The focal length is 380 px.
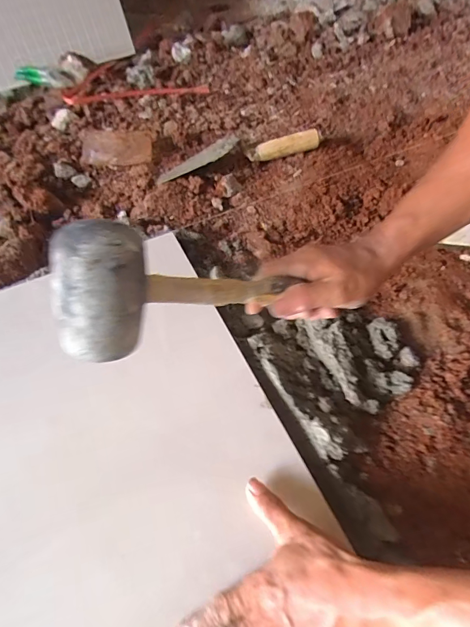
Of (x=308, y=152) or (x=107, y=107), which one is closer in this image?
(x=308, y=152)

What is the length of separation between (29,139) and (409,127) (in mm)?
757

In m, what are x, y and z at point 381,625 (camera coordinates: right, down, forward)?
(0.093, 0.198, 0.241)

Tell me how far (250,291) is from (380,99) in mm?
759

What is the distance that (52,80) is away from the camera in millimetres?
876

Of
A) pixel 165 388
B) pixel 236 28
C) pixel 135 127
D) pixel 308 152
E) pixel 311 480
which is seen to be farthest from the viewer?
pixel 236 28

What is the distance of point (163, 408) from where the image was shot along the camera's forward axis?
0.42 metres

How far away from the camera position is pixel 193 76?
954 millimetres

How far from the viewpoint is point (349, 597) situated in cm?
25.7

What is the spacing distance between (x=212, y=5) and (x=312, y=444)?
4.893 feet

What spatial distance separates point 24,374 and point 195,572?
0.28m

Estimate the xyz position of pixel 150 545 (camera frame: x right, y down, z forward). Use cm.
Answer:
(-7.5, 20.7, 33.5)

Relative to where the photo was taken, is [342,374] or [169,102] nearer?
[342,374]

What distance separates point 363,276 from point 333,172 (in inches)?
16.26

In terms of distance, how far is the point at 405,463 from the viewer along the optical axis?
399 millimetres

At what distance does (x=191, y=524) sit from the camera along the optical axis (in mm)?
345

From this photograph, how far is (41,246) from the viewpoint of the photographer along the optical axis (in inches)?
24.53

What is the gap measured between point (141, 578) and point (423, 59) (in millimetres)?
1176

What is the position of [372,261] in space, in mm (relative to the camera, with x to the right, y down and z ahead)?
(121, -46, 339)

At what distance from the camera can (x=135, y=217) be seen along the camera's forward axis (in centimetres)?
65.2

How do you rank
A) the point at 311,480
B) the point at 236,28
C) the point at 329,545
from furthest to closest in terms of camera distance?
the point at 236,28 → the point at 311,480 → the point at 329,545

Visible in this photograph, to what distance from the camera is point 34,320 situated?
47.0cm

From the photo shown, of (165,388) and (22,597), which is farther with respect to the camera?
(165,388)
